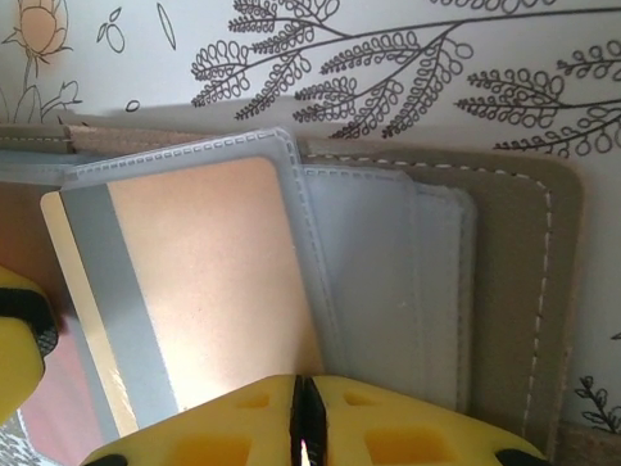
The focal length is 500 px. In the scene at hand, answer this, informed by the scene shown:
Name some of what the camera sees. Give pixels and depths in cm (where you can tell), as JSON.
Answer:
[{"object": "tan card", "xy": [211, 270], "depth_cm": 9.2}, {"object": "clear sleeve", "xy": [211, 150]}]

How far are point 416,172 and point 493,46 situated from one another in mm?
20

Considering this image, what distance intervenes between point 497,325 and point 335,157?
35 mm

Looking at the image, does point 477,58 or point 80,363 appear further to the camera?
point 80,363

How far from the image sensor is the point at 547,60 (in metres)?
0.061

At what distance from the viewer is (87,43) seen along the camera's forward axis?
0.332 feet

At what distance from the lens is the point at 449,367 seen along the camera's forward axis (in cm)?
8.0

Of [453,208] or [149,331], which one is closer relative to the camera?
[453,208]

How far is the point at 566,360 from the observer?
0.072 meters

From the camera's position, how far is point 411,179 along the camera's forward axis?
0.243 ft

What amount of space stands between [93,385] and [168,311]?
0.132ft

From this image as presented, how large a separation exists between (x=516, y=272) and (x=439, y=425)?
0.024 meters

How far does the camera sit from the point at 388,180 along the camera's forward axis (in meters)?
0.075

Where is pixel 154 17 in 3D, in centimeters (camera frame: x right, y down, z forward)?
(-2.9, -4.0, 9.0)

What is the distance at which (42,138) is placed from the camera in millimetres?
120

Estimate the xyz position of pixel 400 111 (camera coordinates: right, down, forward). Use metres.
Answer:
(0.013, -0.018, 0.073)

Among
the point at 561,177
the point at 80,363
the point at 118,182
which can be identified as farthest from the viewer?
the point at 80,363

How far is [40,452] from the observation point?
0.173m
